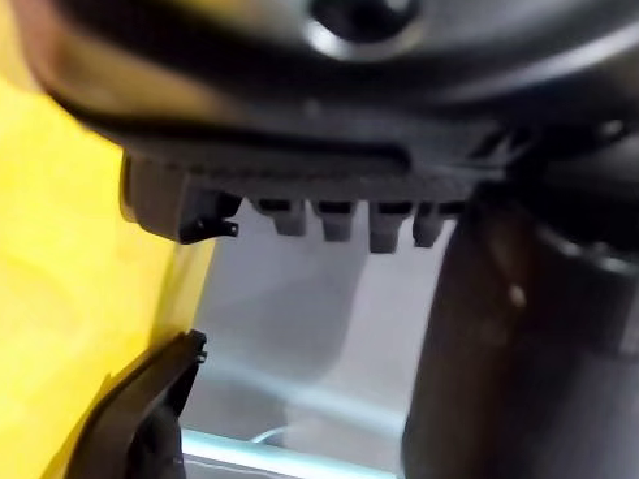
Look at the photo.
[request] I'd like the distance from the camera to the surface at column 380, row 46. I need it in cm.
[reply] 4.3 centimetres.
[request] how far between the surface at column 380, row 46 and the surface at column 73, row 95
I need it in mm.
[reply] 37 millimetres.
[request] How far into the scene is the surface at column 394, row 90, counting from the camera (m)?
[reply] 0.044 metres.
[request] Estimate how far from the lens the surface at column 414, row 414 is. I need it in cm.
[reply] 6.2 centimetres.
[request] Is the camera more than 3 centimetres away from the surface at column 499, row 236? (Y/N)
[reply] Y.
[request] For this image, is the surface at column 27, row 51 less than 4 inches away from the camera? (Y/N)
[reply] Y.
